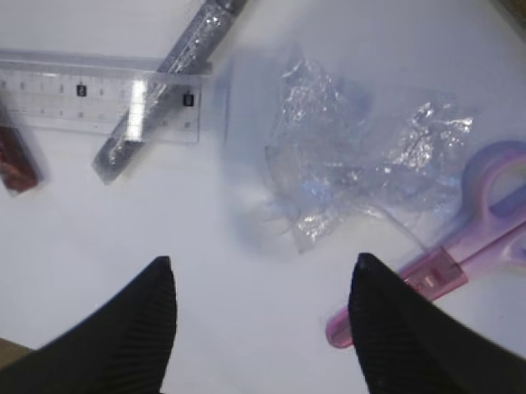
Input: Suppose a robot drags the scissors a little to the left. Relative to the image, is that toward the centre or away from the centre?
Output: toward the centre
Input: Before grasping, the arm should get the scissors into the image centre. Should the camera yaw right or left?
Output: right
